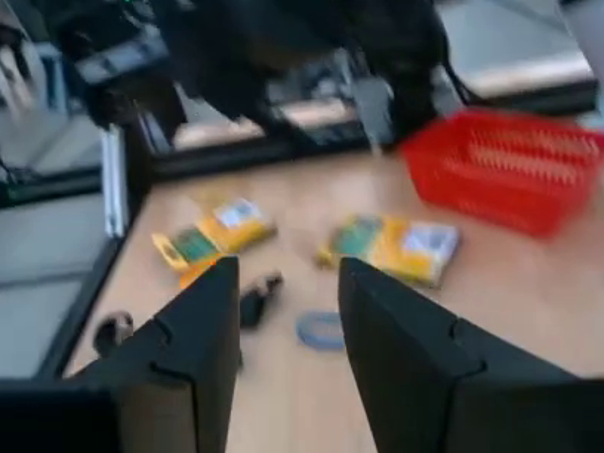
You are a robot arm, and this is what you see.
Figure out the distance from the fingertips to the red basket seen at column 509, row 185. approx. 13.8 inches
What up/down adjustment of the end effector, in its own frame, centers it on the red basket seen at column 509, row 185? 2.9 inches down
